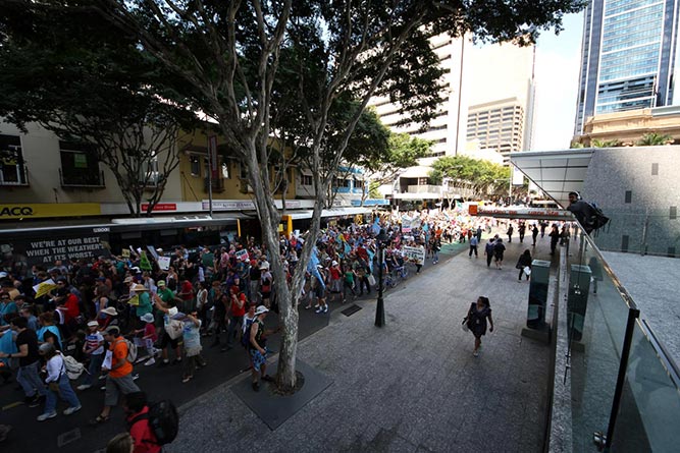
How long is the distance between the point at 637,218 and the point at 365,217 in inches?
914

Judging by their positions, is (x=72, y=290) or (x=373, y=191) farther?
(x=373, y=191)

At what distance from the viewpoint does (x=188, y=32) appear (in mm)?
7398

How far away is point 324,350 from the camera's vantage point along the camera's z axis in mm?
7777

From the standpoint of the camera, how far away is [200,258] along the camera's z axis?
1327 cm

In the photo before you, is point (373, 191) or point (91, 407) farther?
point (373, 191)

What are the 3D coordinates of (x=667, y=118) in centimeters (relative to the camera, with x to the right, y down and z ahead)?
(4965, -1640, 4316)

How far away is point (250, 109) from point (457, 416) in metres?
7.28

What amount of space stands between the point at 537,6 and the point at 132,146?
21.0 meters

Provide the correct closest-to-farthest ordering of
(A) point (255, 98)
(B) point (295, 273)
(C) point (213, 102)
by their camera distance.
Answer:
(C) point (213, 102) → (B) point (295, 273) → (A) point (255, 98)

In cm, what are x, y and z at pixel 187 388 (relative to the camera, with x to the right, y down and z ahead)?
(-336, 357, 626)

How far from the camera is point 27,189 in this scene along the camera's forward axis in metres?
16.0

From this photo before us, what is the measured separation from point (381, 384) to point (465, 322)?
10.0 ft

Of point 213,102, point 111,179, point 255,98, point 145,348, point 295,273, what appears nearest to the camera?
point 213,102

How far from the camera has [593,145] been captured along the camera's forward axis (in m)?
41.8

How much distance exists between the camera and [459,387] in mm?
6332

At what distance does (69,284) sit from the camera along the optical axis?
9.13m

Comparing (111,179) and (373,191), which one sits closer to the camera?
(111,179)

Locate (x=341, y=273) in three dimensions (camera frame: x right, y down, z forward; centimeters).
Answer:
(4, 191, 1160)

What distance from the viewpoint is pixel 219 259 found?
13.4 meters

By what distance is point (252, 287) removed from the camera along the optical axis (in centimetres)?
1091

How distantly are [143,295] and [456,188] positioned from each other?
68.5m

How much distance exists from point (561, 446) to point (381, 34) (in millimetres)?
8363
